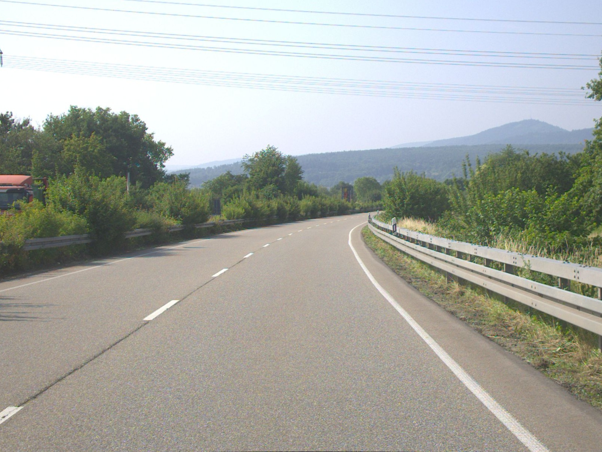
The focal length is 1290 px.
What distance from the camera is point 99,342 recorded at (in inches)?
597

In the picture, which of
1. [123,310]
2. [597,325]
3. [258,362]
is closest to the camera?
[597,325]

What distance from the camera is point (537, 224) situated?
137ft

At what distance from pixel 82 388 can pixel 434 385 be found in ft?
10.2

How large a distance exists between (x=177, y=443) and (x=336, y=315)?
10953mm

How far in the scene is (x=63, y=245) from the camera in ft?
123

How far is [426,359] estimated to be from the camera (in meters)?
13.6

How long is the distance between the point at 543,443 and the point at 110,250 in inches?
1436

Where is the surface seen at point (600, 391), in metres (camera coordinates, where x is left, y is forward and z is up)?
(-2.61, 11.21, -1.43)

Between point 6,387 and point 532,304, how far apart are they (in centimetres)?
665

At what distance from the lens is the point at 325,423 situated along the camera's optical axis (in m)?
9.47

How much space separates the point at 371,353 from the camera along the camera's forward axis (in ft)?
46.4

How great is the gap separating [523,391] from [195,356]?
4030mm

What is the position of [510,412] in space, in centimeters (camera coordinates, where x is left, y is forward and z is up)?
(-162, 994, -143)

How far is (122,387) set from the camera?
11.3m

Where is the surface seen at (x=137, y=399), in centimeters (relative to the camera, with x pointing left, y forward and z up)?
(134, 1062, -141)

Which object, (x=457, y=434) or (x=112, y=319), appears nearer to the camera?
(x=457, y=434)

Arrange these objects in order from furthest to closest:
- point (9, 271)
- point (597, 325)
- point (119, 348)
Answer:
point (9, 271), point (119, 348), point (597, 325)

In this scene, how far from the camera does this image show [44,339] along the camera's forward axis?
613 inches

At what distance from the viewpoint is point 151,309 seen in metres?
20.4

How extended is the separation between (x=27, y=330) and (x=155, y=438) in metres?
8.44

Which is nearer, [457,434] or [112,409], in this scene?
[457,434]

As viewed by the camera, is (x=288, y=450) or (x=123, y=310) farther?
(x=123, y=310)
